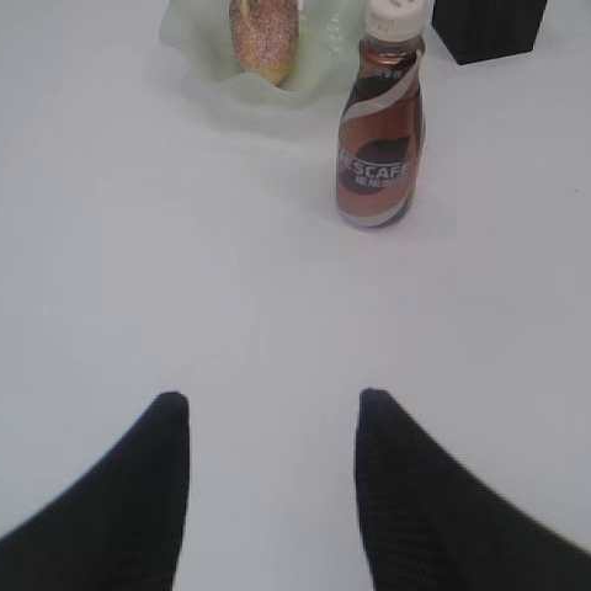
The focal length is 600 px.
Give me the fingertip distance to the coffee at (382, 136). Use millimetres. Distance is 296 millimetres.
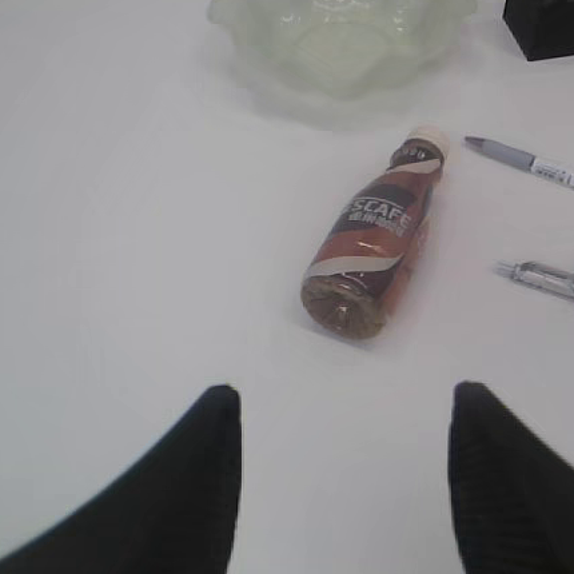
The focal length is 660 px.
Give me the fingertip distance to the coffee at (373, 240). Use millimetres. Distance is 267 millimetres.
